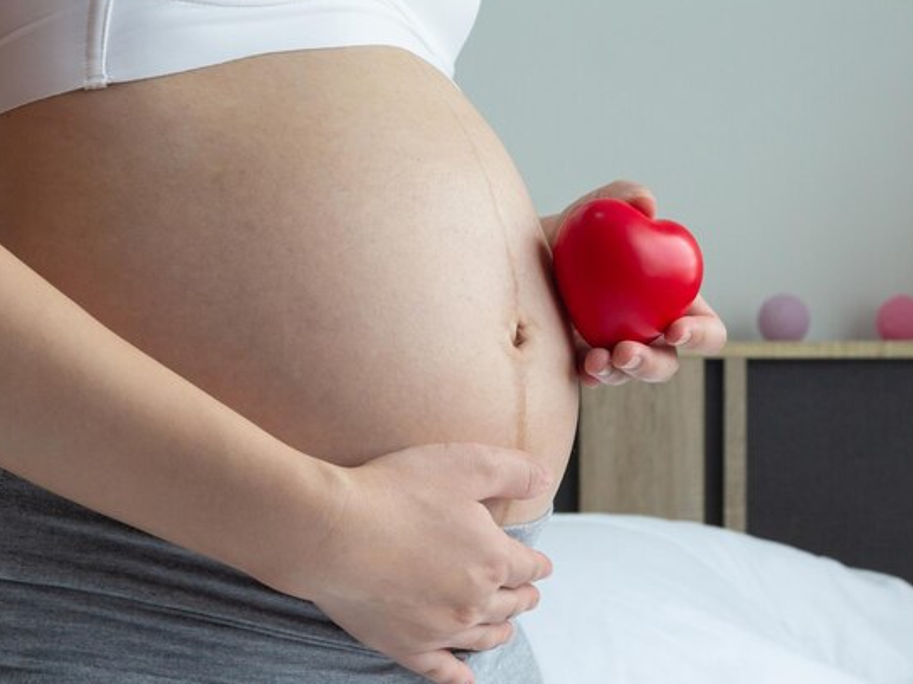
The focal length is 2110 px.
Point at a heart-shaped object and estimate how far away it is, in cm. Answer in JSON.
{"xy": [624, 273], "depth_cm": 93.0}
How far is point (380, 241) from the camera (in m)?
0.865
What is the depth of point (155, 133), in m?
0.849
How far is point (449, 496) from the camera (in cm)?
81.9
